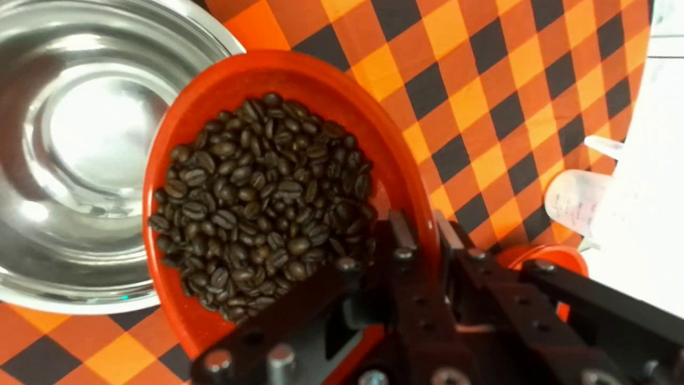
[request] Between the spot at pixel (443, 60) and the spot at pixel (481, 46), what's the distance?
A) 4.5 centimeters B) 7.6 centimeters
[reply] A
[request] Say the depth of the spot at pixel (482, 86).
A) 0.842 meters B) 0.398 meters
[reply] B
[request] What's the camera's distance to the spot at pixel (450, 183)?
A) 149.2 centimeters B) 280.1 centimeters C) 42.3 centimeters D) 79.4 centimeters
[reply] C
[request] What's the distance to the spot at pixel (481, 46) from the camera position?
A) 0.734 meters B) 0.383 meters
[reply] B
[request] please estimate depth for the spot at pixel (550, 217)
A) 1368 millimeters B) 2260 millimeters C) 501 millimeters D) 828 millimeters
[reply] C
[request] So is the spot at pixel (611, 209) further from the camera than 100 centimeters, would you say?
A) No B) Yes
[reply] A
